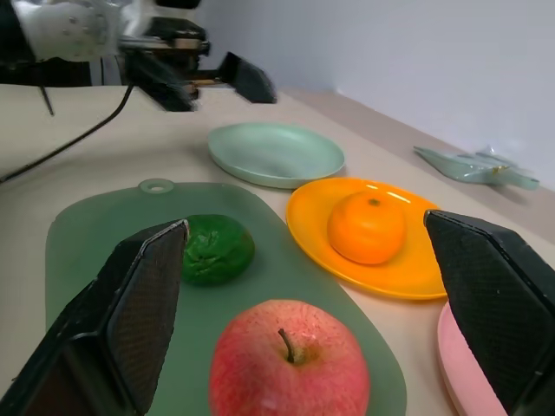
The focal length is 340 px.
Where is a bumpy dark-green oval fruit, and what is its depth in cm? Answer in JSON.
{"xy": [218, 253], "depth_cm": 26.2}
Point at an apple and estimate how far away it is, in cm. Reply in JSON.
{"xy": [288, 360], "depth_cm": 15.1}
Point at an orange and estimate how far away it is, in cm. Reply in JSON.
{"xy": [367, 225], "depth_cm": 30.7}
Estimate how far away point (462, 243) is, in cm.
8.2
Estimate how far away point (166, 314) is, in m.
0.08
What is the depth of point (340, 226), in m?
0.32
